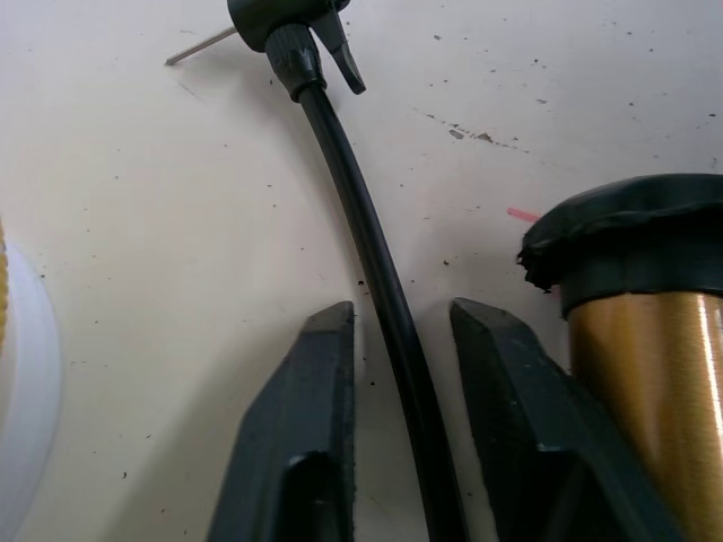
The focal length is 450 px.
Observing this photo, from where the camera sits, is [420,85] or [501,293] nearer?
[501,293]

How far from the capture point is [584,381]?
0.244 feet

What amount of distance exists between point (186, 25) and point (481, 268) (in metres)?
0.12

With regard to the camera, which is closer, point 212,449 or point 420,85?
point 212,449

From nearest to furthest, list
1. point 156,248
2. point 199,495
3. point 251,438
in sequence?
point 251,438, point 199,495, point 156,248

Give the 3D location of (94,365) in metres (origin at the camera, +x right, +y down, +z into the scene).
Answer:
(-0.060, 0.021, 0.099)

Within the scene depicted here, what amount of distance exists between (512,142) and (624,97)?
0.130 ft

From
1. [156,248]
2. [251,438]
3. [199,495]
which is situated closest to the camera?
[251,438]

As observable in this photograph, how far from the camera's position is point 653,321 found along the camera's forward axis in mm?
67

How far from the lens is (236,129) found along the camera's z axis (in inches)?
4.89

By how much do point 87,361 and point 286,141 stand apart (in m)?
0.07

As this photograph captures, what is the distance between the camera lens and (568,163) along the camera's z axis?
0.398 ft

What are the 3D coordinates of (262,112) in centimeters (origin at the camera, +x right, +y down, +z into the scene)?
(-2.9, -4.6, 12.7)

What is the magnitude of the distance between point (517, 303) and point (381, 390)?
0.123ft

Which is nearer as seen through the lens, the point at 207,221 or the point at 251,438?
the point at 251,438

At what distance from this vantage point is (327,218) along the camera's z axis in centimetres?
11.3

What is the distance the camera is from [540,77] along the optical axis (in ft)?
0.44

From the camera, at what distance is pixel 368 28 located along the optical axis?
0.14 meters

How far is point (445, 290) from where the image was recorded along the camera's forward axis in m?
0.10

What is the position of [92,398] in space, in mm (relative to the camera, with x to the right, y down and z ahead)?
(-59, 27, 96)

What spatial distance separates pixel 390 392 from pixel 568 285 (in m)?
0.04

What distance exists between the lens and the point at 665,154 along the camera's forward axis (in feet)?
0.40

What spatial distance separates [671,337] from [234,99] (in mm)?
120
